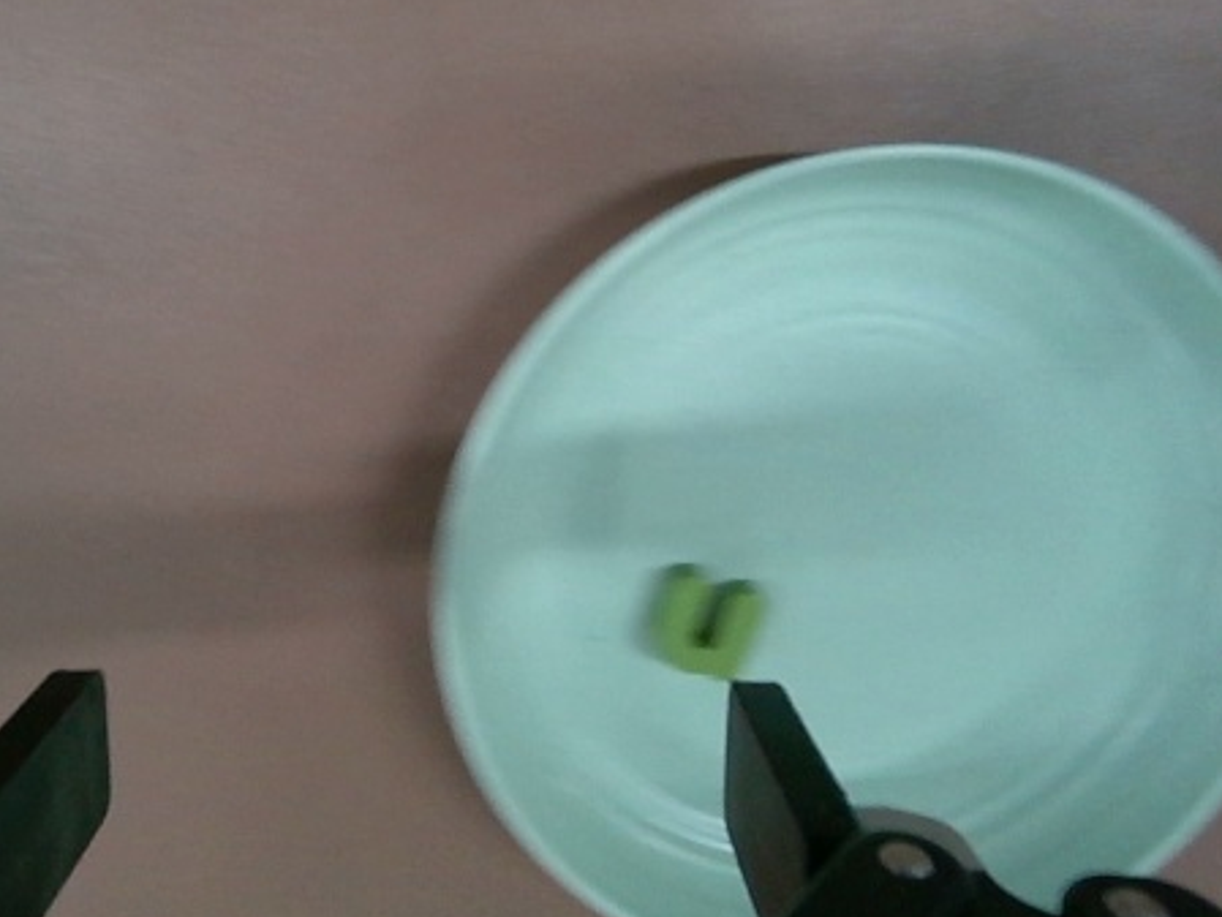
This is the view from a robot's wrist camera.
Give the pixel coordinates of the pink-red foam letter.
no pink-red foam letter in view
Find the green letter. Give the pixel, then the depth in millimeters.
(706, 619), 251 mm
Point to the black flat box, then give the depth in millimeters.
no black flat box visible
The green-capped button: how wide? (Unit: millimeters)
no green-capped button in view
